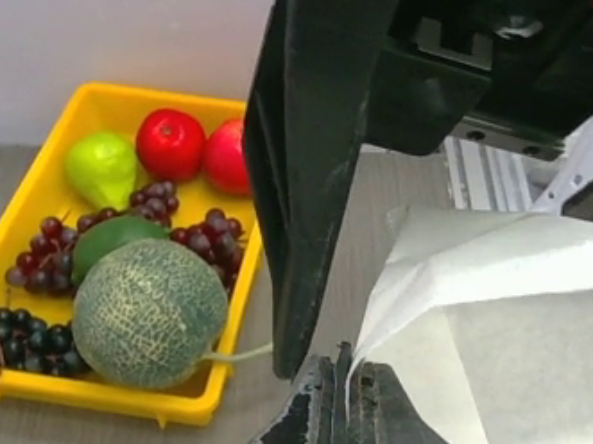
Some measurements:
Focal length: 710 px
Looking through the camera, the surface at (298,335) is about 181 mm away.
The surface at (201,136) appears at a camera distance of 782 mm.
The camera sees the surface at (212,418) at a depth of 615 mm.
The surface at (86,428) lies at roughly 610 mm from the camera.
